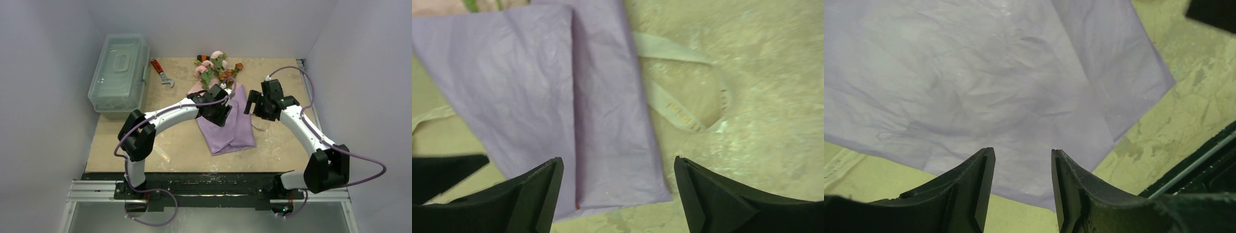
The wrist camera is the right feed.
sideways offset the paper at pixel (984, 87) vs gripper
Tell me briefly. 1.4 inches left.
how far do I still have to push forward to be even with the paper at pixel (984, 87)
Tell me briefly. 2.4 inches or so.
